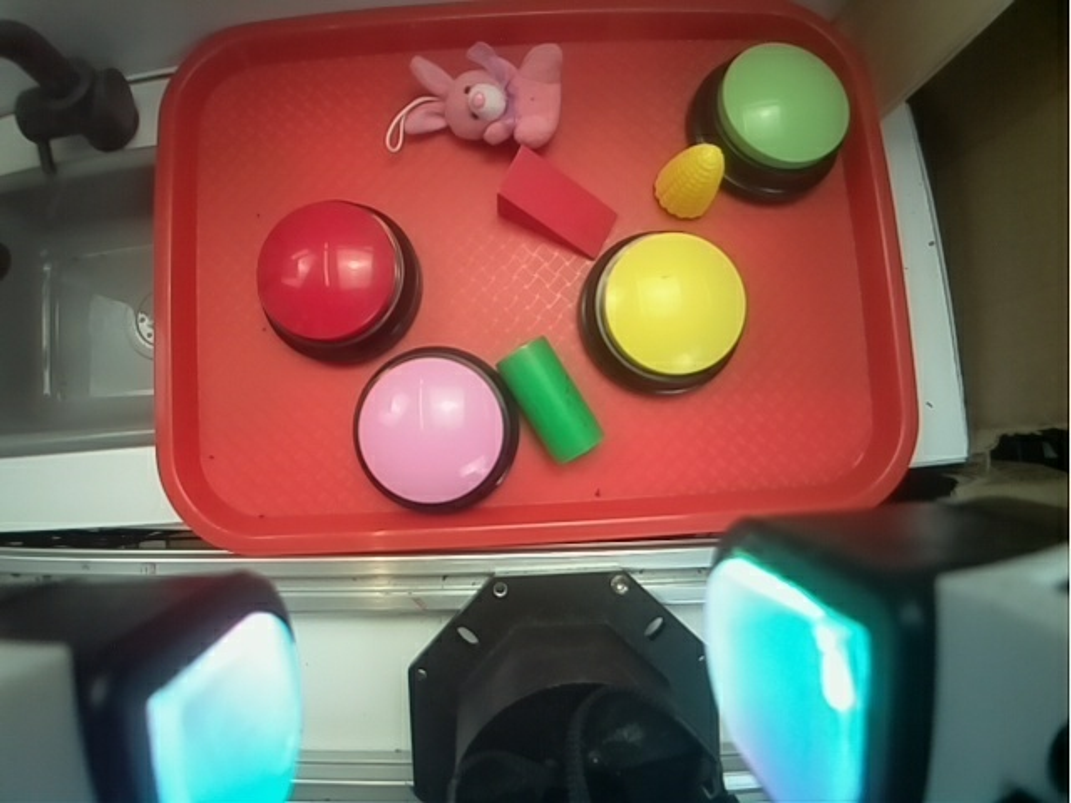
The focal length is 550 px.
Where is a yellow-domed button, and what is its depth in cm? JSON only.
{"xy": [670, 306], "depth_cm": 27.3}
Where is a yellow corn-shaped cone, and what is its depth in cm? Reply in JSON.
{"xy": [690, 179], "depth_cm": 27.7}
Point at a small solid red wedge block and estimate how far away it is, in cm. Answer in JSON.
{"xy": [556, 201], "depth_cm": 29.2}
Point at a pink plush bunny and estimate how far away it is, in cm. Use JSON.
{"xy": [486, 96], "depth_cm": 28.0}
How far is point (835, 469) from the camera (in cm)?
29.9
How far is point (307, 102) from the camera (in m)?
0.311
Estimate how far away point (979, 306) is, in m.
0.292
